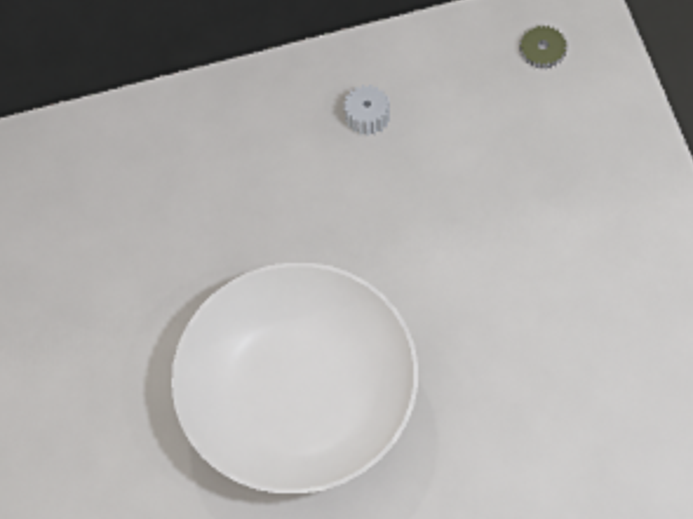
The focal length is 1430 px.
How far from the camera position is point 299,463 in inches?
38.42

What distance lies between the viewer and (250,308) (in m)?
1.02

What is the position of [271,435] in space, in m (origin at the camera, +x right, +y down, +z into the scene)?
(-0.052, 0.122, 0.990)

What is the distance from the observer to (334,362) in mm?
1011

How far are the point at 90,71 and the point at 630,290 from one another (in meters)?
0.84

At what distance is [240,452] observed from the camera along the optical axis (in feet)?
3.21

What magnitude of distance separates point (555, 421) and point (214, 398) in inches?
9.35

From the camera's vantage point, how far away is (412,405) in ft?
3.15

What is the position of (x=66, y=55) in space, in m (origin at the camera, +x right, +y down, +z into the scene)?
(-0.315, -0.229, 1.622)

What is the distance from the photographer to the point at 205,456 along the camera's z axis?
951 millimetres

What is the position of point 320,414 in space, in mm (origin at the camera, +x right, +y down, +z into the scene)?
(-18, 108, 995)

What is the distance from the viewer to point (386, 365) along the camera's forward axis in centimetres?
99.7

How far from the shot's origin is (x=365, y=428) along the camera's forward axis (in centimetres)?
98.4

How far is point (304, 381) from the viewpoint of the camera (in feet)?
3.30

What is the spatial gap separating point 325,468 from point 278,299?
129 millimetres
